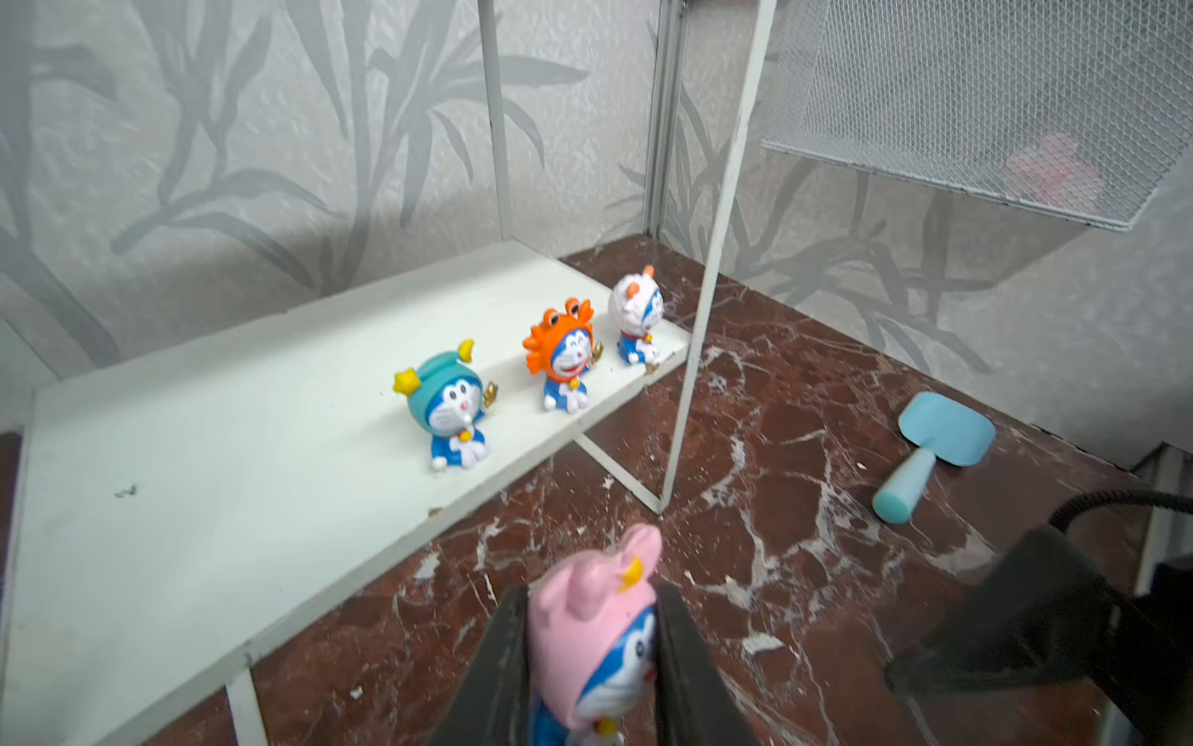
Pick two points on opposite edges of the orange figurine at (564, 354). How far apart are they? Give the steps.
Real size ≈ 4.9 cm
Opposite edges: (553, 308), (578, 409)
Apparent size = √((578 − 553)² + (409 − 308)²) = 104 px
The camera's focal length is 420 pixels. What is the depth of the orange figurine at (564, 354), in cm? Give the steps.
Distance from the camera = focal length × real size ÷ apparent size = 420 × 4.9 ÷ 104 = 19.8 cm
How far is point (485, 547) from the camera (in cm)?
32.9
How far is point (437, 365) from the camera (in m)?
0.160
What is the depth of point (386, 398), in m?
0.213
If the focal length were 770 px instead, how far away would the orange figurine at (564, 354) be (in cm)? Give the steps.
Distance from the camera = focal length × real size ÷ apparent size = 770 × 4.9 ÷ 104 = 36.3 cm
